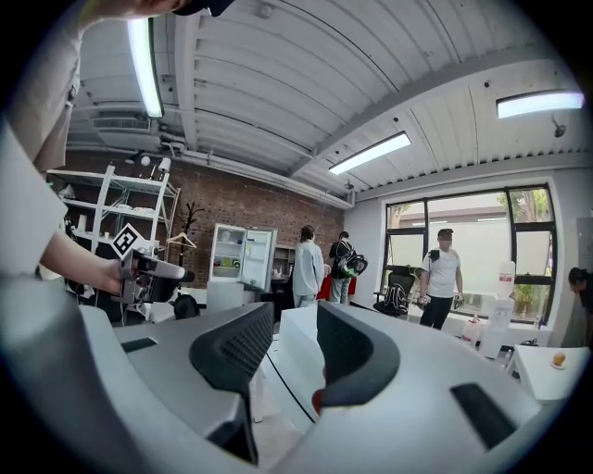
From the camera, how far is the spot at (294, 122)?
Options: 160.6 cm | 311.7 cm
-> 160.6 cm
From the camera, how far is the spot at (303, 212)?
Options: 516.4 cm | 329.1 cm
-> 329.1 cm
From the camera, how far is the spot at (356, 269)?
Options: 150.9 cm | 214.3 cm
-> 214.3 cm
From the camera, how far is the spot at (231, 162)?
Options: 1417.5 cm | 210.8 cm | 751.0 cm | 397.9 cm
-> 210.8 cm
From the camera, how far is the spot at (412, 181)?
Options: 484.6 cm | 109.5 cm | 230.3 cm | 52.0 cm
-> 230.3 cm
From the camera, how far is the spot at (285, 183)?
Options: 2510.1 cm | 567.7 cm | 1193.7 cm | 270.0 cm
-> 270.0 cm
